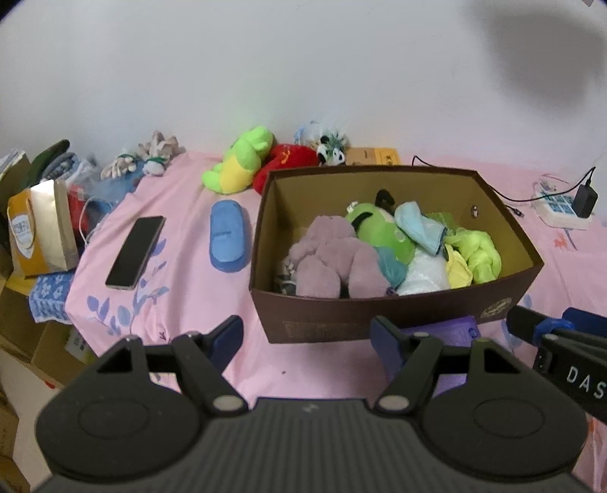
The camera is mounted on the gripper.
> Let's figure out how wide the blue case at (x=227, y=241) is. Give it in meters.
Close to 0.056 meters.
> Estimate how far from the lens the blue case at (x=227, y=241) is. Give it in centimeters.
The blue case at (x=227, y=241) sits about 40.9 centimeters away.
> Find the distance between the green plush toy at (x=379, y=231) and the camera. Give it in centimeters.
The green plush toy at (x=379, y=231) sits about 33.2 centimeters away.
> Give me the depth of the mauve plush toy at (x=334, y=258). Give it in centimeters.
The mauve plush toy at (x=334, y=258) sits about 28.3 centimeters away.
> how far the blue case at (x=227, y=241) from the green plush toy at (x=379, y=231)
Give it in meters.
My estimate is 0.221 meters.
